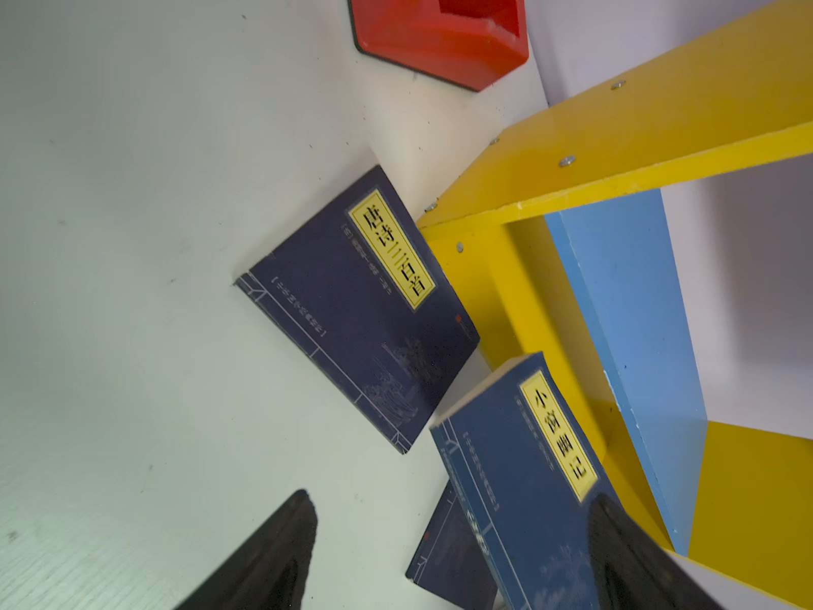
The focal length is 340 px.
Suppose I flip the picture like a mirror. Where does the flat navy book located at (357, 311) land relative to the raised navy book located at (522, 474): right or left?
right

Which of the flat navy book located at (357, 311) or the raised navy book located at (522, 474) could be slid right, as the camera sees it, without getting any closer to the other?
the raised navy book

